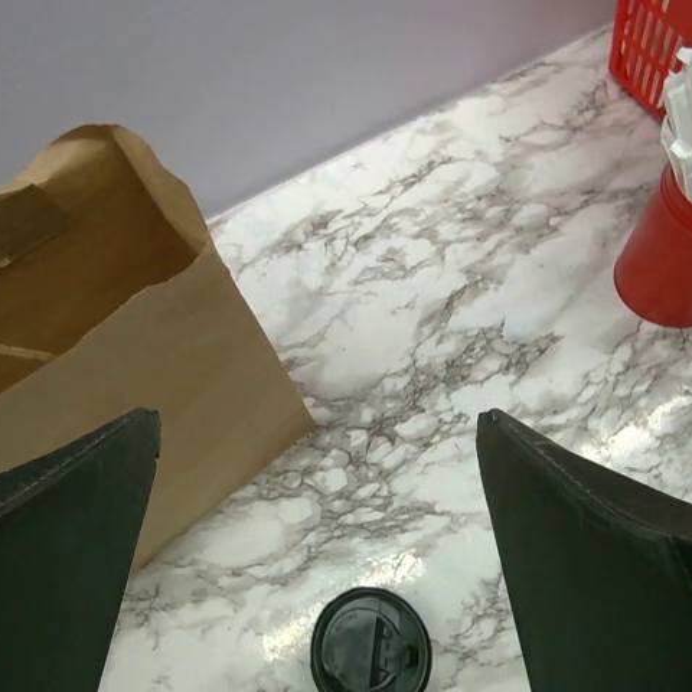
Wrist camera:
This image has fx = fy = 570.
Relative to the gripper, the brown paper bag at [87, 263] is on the left.
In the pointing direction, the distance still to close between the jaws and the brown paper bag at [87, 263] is 19cm.
